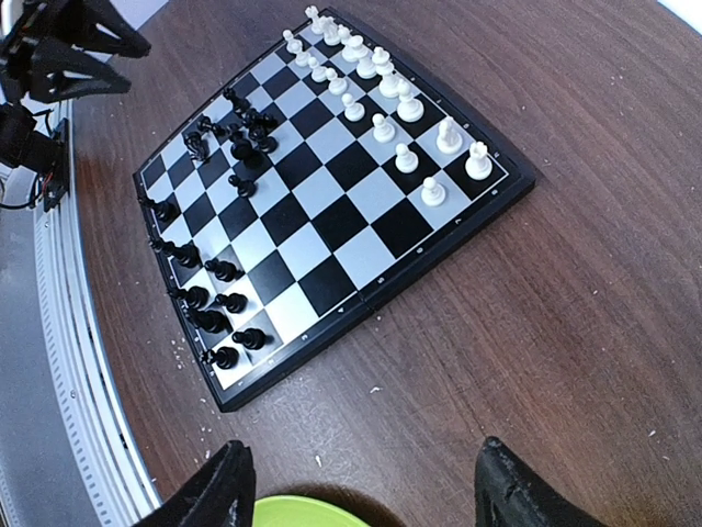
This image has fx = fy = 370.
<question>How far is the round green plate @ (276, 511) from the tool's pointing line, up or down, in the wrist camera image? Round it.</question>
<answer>Down by 17 cm</answer>
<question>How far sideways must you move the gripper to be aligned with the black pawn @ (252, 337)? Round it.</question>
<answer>Left by 8 cm</answer>
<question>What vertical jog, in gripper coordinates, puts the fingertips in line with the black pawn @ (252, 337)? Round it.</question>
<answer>Down by 6 cm</answer>
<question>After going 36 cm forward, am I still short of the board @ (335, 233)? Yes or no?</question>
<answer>No</answer>
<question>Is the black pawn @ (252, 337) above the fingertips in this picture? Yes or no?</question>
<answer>Yes</answer>
